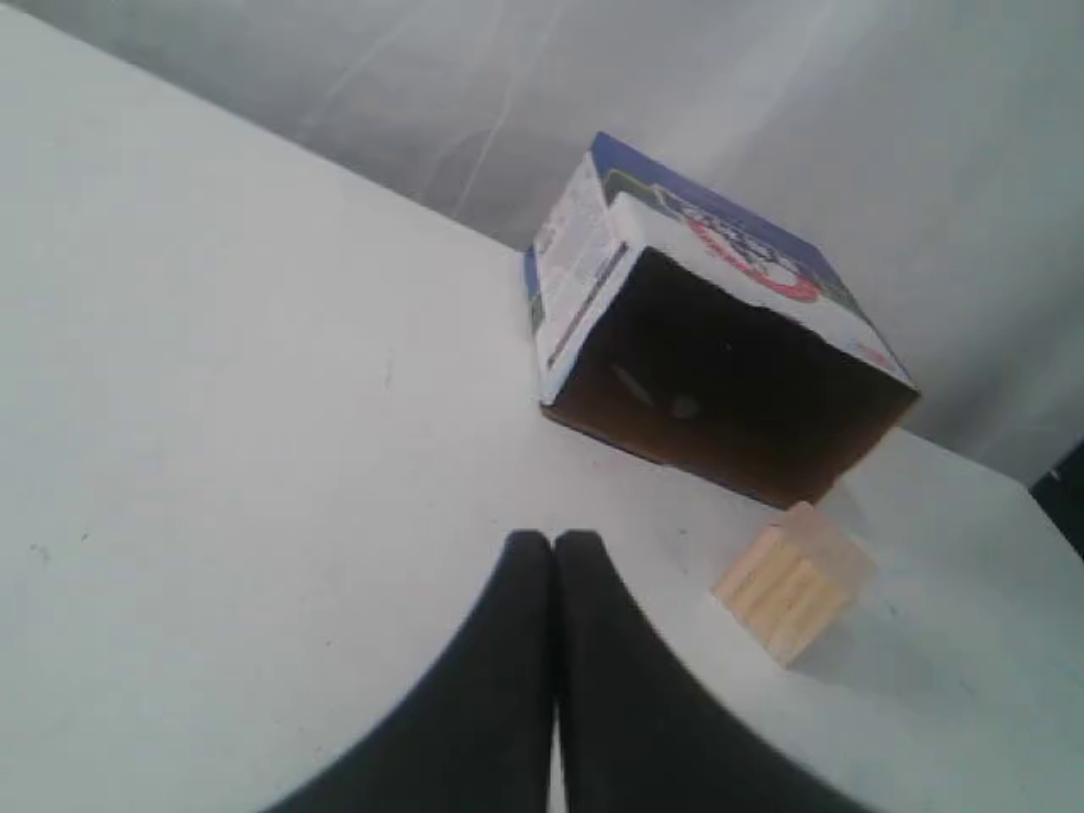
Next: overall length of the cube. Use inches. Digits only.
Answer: 3.3
